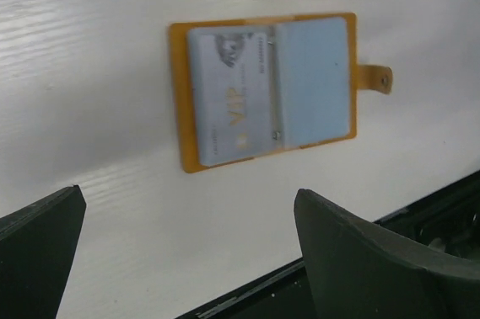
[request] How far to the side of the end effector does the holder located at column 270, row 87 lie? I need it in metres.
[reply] 0.05 right
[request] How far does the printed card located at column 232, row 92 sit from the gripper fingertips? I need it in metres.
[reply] 0.13
